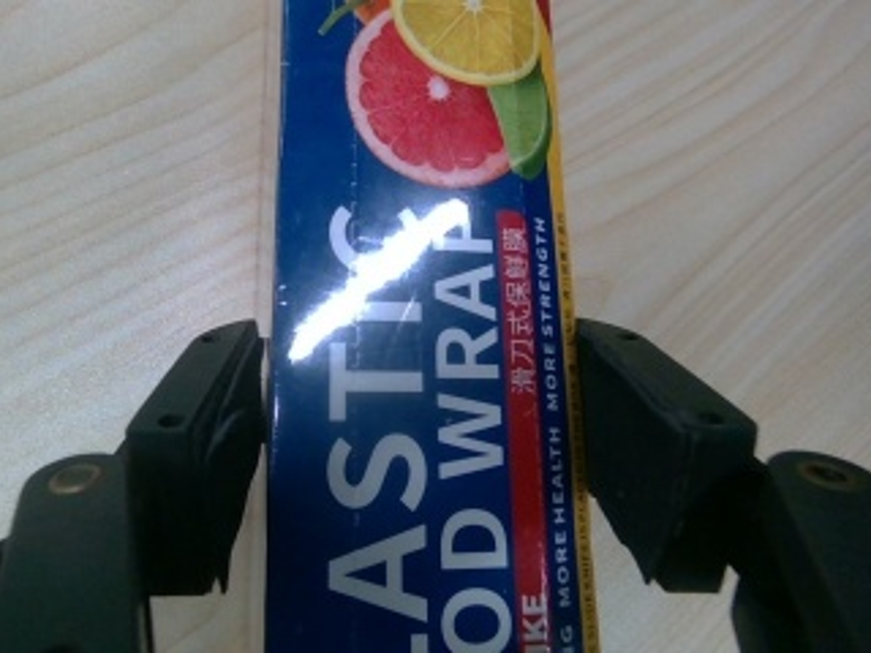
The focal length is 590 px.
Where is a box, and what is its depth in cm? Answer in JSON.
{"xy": [431, 521], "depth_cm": 7.5}
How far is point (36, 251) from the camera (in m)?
0.127
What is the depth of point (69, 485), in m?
0.064
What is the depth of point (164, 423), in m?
0.070
